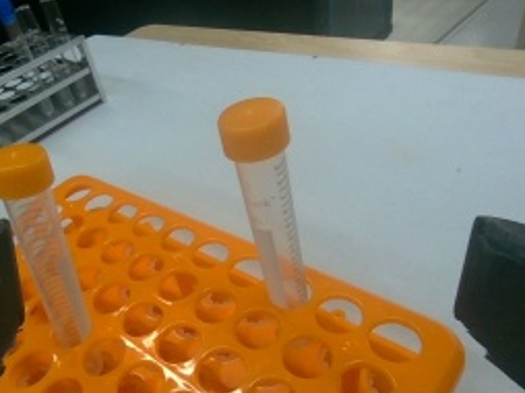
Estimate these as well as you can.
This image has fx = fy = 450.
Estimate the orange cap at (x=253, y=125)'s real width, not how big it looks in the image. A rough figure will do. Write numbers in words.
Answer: two centimetres
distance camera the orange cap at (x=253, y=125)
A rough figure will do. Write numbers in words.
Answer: thirteen centimetres
